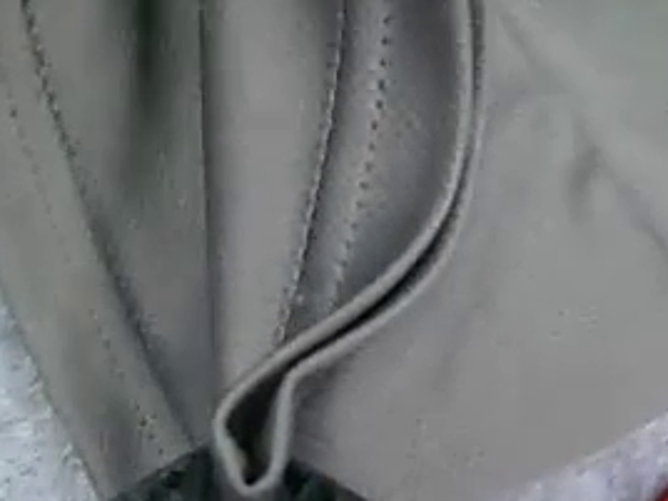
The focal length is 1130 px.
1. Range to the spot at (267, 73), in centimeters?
about 16.9 centimeters
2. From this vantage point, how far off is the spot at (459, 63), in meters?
about 0.170 meters
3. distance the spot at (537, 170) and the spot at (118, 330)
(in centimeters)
about 7.7 centimeters
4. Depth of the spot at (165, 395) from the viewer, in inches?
about 6.7 inches
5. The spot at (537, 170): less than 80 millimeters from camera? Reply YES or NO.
NO
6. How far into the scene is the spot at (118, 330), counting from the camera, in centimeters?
about 16.6 centimeters
